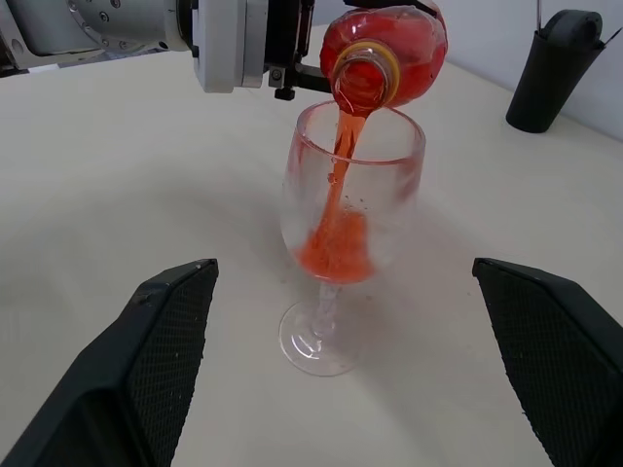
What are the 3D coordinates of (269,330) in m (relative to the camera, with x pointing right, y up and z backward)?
(-0.026, -0.072, -0.287)

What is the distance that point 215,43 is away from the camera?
181mm

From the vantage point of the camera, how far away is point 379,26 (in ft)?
0.525

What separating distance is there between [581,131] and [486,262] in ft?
2.012

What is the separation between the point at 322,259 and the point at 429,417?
137 mm

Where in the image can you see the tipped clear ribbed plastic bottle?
[384, 44]

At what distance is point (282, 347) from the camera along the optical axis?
0.276m

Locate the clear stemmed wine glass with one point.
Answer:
[341,243]

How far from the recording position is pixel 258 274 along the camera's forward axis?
12.74 inches

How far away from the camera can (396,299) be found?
0.315 m

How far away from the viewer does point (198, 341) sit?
0.088m

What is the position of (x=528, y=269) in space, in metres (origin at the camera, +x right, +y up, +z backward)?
(0.051, -0.008, -0.086)

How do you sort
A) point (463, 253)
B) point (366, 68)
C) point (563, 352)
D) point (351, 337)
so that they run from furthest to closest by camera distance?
point (463, 253)
point (351, 337)
point (366, 68)
point (563, 352)

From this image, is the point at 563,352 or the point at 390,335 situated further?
the point at 390,335

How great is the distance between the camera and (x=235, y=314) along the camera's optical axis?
0.964ft

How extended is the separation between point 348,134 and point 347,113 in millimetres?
12

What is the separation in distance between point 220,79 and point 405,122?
95 mm

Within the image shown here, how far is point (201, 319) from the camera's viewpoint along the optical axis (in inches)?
3.64
